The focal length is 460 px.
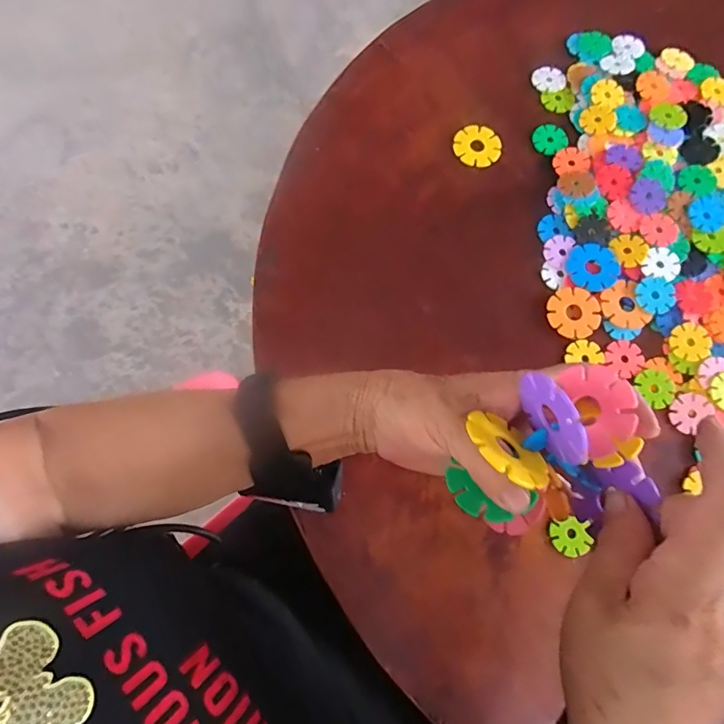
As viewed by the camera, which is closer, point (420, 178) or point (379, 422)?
point (379, 422)

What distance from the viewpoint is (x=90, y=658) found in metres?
0.18

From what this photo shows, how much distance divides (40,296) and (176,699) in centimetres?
98.9

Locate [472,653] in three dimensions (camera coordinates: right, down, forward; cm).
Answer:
(7.6, 20.2, 31.9)

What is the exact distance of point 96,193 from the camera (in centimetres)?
98.0

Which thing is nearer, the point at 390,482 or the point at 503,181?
the point at 390,482

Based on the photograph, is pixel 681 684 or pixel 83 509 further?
pixel 83 509

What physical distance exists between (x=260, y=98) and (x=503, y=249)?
0.95 metres

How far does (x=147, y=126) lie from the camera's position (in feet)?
3.52

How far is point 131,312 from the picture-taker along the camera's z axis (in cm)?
93.5

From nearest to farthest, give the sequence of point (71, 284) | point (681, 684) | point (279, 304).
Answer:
point (681, 684)
point (279, 304)
point (71, 284)

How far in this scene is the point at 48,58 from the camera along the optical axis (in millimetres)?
1076

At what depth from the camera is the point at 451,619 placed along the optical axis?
0.32m

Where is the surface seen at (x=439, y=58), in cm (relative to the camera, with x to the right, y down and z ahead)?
(7.7, -30.0, 45.6)

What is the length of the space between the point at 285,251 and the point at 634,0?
440 millimetres

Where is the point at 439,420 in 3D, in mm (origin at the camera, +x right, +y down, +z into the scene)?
(37, 28, 221)

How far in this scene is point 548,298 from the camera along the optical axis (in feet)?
1.27

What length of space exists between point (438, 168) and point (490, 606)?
36.4 centimetres

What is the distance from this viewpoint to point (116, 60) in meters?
1.09

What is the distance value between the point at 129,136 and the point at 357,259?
3.116ft

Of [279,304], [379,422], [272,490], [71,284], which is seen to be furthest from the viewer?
[71,284]

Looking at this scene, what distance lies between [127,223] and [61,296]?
0.20 metres

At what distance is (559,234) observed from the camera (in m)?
0.40
